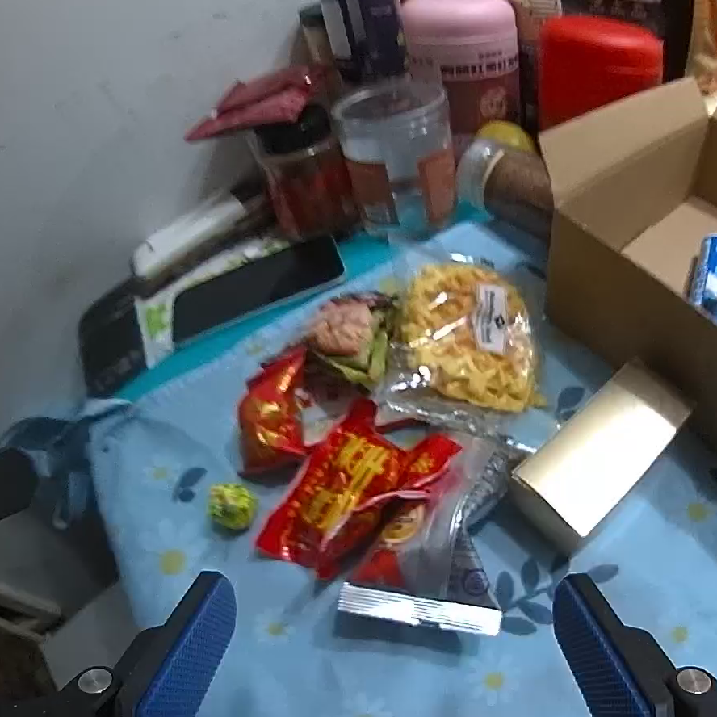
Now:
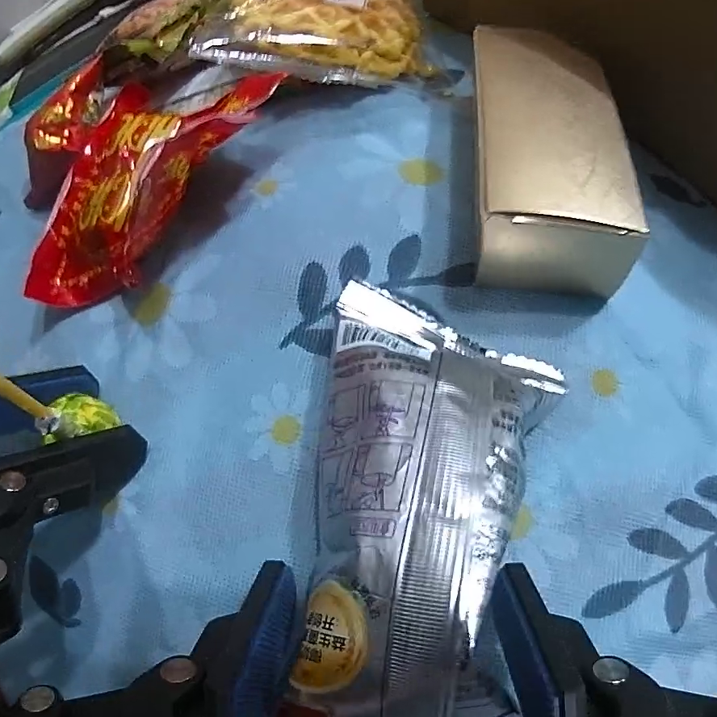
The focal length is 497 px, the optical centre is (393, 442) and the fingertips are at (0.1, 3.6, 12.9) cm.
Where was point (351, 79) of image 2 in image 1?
[492, 421]
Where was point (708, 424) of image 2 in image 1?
out of view
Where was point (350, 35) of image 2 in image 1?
[493, 382]
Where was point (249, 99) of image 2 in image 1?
[435, 460]
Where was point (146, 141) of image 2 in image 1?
[361, 467]
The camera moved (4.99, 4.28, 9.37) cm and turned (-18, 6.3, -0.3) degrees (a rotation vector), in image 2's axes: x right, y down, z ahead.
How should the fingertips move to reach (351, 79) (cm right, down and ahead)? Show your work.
Match in image 1: (492, 421)
Lens distortion: too large to triangulate
Depth ≈ 14.9 cm
Right of the camera ≈ -1.6 cm
Down from the camera ≈ -13.5 cm
From the fingertips = (right, down, depth) − fingertips = (-1.6, -13.5, 14.9) − (0.1, 3.6, 12.9) = (-1.7, -17.1, 2.0) cm
Is that point where the fingertips would close? no
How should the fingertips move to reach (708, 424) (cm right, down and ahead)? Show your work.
Match in image 1: out of view, so can't triangulate
Depth ≈ 13.1 cm
Right of the camera ≈ 9.7 cm
Down from the camera ≈ -0.6 cm
From the fingertips = (right, down, depth) − fingertips = (9.7, -0.6, 13.1) − (0.1, 3.6, 12.9) = (9.6, -4.2, 0.2) cm
Is that point where the fingertips would close? no
